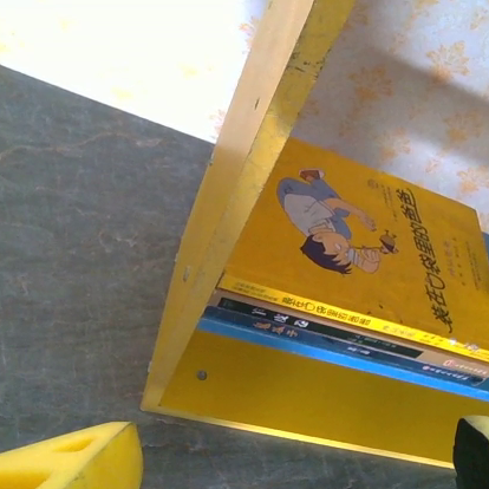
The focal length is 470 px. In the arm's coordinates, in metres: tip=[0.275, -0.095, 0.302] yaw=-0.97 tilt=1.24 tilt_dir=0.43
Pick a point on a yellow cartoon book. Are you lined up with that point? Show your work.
Yellow cartoon book: at (344, 242)
Spot straight below the gripper: below the picture
Error right in the picture ~ 0.081 m
Error up in the picture ~ 0.188 m
Picture right, in the arm's axes = (cos(yaw), sin(yaw)) = (cos(-0.97), sin(-0.97)) = (0.565, -0.825)
Picture up, in the arm's axes = (-sin(yaw), cos(yaw)) = (0.825, 0.565)
Move = error right * picture right + error up * picture up = 0.081 * (0.565, -0.825) + 0.188 * (0.825, 0.565) = (0.201, 0.039) m
Target = tip + move = (0.275, -0.095) + (0.201, 0.039) = (0.476, -0.056) m
Length of the move = sqrt(0.201**2 + 0.039**2) = 0.205 m
Lined up (within 0.02 m)? 0.205 >= 0.02, so no
